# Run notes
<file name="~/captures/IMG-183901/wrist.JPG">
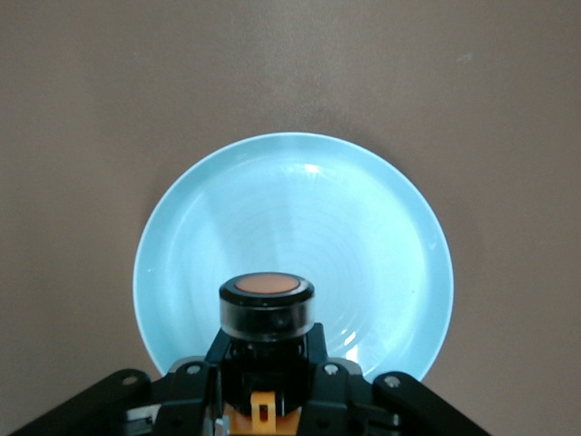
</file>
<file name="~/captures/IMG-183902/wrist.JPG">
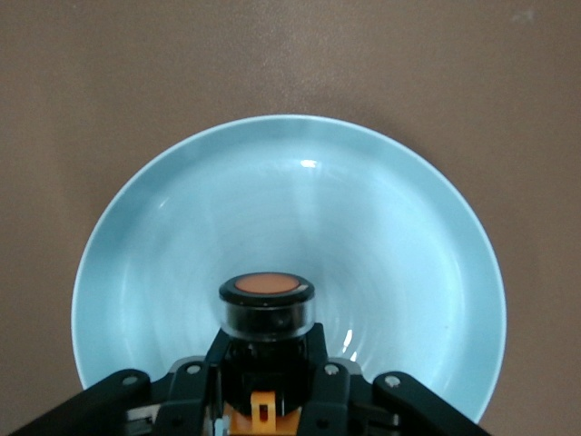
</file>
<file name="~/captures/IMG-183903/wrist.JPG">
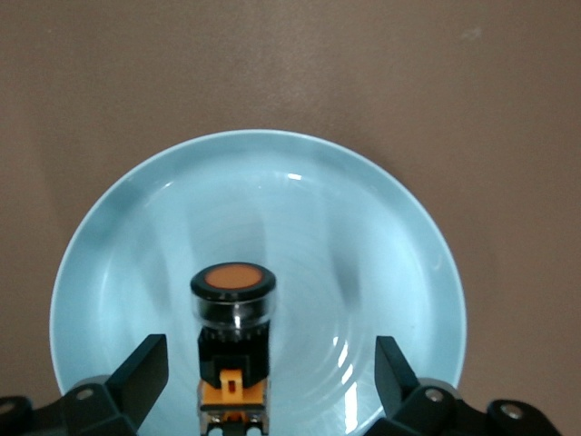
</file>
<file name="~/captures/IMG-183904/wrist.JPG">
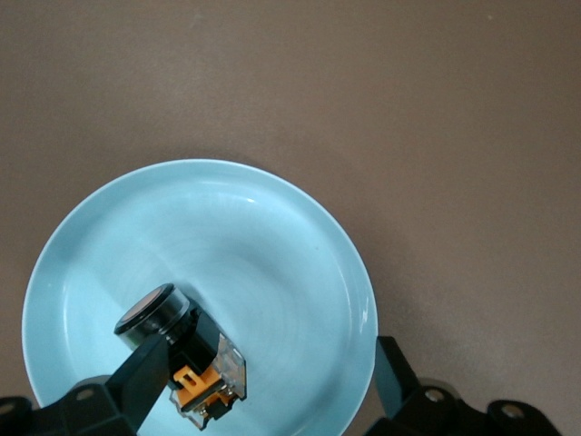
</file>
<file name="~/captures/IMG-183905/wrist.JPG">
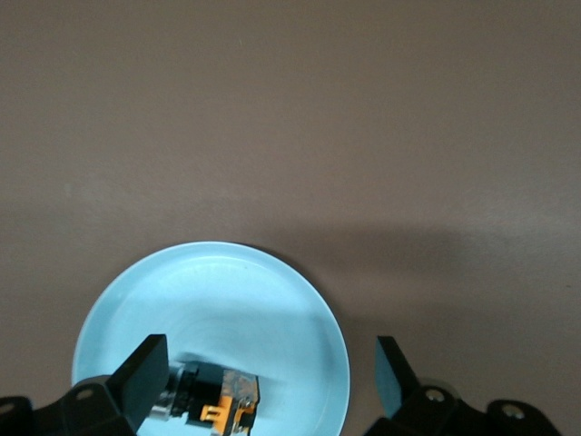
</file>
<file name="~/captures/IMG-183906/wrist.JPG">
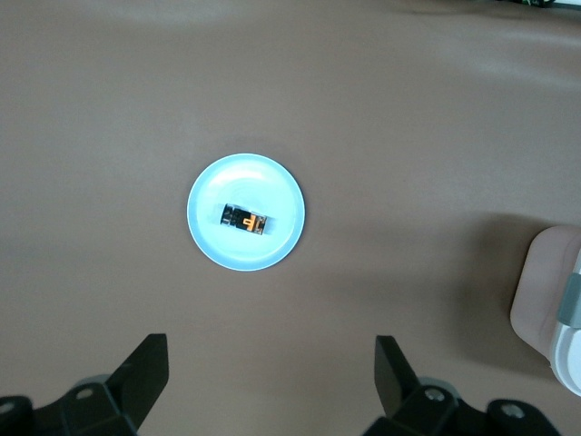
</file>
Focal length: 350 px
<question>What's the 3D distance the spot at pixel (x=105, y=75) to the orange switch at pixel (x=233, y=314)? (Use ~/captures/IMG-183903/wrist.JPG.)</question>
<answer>approx. 12.3 centimetres</answer>
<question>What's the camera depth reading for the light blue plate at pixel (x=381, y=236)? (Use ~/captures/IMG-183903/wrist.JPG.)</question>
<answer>approx. 16.7 centimetres</answer>
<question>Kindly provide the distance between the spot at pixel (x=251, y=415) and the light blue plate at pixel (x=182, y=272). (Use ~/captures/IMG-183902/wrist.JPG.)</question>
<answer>approx. 7.0 centimetres</answer>
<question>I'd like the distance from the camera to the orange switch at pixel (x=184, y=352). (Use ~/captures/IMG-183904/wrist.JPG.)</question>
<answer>approx. 16.7 centimetres</answer>
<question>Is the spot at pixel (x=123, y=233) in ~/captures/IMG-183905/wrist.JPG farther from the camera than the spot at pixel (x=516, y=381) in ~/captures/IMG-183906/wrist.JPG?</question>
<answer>no</answer>
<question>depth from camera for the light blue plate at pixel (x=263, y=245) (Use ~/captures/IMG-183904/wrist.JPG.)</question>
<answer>approx. 19.8 centimetres</answer>
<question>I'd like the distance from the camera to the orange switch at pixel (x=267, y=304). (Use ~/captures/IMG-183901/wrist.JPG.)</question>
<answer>approx. 11.6 centimetres</answer>
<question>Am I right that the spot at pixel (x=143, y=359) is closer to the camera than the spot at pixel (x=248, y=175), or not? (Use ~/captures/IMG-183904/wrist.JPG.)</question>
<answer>yes</answer>
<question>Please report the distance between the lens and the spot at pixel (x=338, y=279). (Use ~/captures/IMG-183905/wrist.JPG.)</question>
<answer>approx. 25.3 centimetres</answer>
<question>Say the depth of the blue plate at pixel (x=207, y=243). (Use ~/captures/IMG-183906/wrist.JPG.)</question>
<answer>approx. 57.1 centimetres</answer>
